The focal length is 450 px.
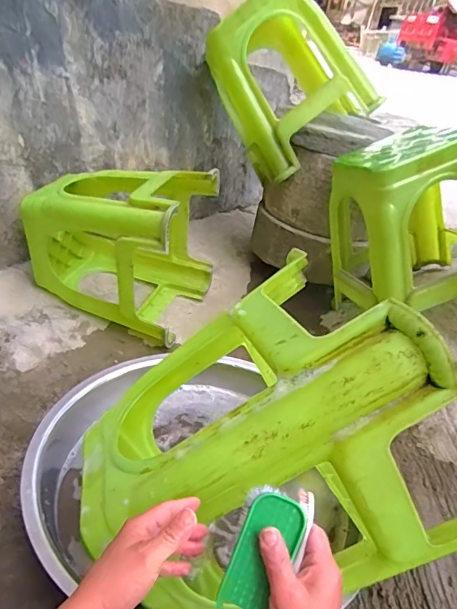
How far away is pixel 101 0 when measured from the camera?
1390 millimetres

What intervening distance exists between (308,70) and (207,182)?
0.656 m

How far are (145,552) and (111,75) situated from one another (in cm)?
149.2

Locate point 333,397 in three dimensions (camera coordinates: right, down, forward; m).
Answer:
(0.111, 0.102, 0.486)

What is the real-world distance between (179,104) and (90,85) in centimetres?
38.8

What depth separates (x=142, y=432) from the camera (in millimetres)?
783

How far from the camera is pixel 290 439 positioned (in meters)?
0.487

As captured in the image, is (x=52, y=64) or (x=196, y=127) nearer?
(x=52, y=64)

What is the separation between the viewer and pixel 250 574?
376 millimetres

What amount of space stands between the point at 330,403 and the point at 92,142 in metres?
1.312

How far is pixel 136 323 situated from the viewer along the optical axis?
1291mm

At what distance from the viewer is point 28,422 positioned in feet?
3.330

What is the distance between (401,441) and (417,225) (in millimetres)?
850

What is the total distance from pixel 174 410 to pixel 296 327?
0.532 metres

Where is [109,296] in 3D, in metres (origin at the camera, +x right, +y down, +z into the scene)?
(-0.398, -0.017, 1.497)

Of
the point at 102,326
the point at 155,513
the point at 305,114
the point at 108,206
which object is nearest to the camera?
the point at 155,513

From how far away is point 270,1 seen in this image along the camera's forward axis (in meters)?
1.493

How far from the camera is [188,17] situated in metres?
1.631

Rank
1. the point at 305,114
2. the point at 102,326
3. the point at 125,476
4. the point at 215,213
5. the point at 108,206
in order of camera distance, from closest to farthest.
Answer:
the point at 125,476
the point at 108,206
the point at 102,326
the point at 305,114
the point at 215,213

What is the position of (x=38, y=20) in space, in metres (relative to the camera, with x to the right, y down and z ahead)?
(-0.501, -0.724, 1.274)

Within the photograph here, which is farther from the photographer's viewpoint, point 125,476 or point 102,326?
point 102,326

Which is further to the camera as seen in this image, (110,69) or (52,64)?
(110,69)

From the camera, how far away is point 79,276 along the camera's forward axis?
4.951ft
